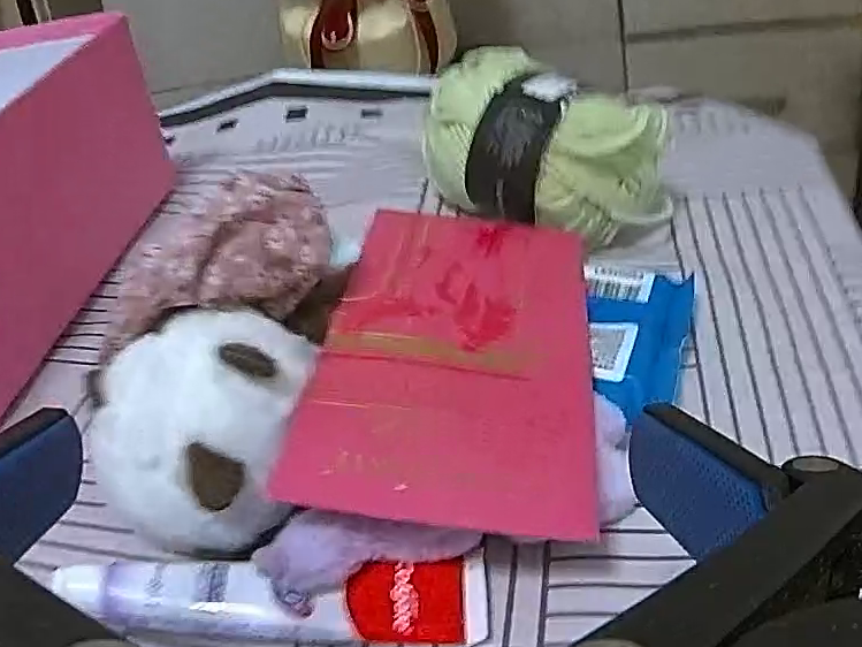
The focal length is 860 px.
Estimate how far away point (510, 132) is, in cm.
37.7
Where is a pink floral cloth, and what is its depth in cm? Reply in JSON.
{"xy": [239, 248], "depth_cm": 27.6}
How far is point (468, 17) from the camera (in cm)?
110.6
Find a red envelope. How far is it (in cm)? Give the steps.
Position in the image: (458, 379)
Edges: (320, 355), (593, 390)
Size in the image = sqrt((593 - 320)^2 + (390 - 355)^2) = 275 px
Real size ≈ 8.9 cm
Distance from the camera = focal length * real size / size in the image = 860 * 8.9 / 275 = 27.8 cm
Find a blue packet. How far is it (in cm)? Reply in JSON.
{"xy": [635, 332], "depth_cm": 30.1}
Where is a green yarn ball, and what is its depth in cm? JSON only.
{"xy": [539, 142], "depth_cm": 36.4}
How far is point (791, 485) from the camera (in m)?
0.090
